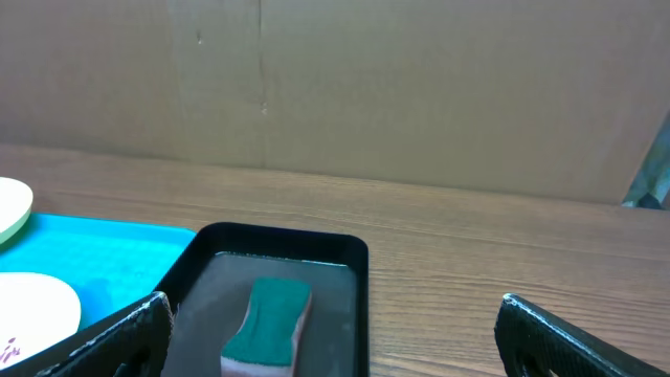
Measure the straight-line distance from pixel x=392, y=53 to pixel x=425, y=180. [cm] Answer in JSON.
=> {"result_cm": 22.8}
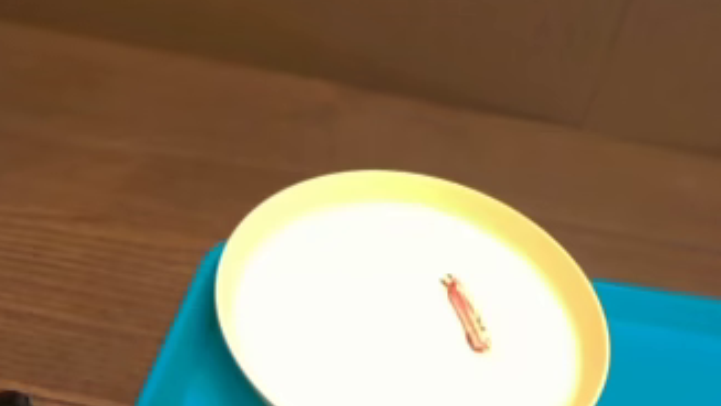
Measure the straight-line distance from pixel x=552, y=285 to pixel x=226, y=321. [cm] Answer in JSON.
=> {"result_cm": 16.8}
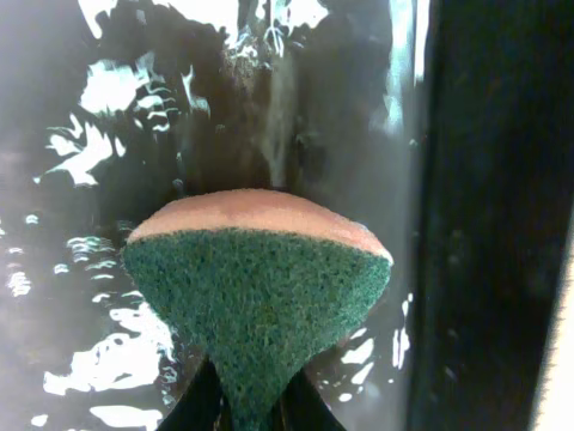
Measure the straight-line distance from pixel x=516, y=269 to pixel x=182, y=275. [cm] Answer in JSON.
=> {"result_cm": 6.4}
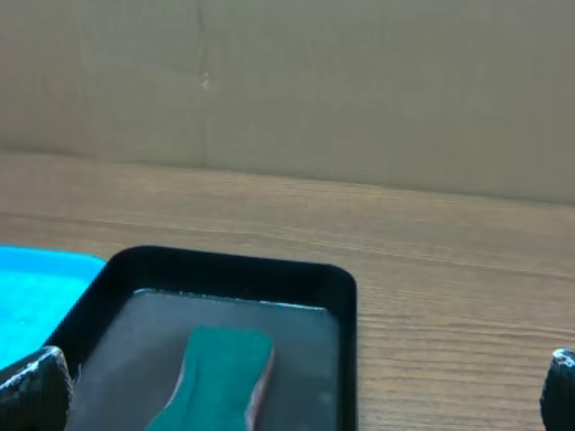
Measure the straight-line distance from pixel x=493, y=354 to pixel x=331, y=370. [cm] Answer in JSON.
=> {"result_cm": 12.5}
